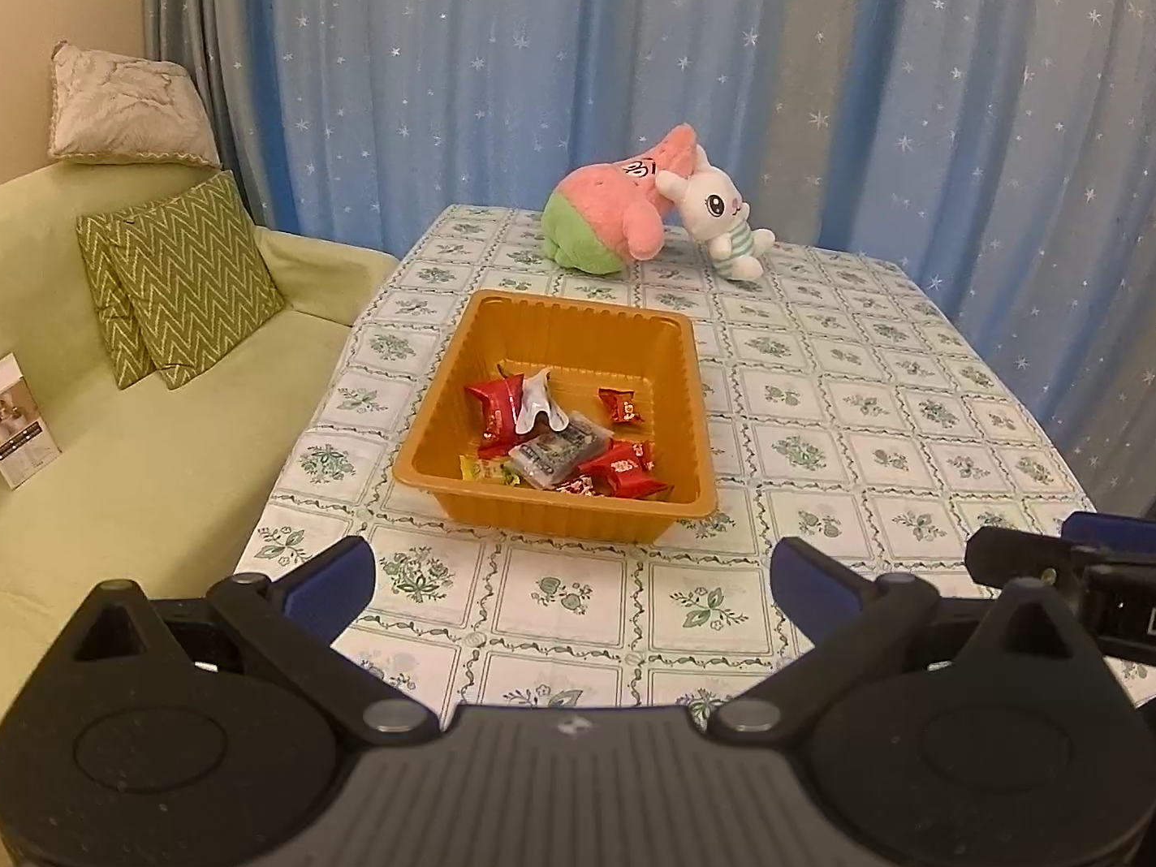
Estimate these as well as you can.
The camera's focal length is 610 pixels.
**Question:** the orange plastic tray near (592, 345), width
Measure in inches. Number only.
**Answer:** 8.4

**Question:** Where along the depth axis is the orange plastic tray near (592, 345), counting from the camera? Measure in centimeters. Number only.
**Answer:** 59.6

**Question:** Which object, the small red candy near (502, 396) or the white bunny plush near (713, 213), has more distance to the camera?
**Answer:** white bunny plush

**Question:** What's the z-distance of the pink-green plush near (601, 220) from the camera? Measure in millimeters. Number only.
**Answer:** 721

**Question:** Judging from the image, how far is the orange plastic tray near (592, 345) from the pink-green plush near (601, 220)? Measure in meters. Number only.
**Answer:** 0.207

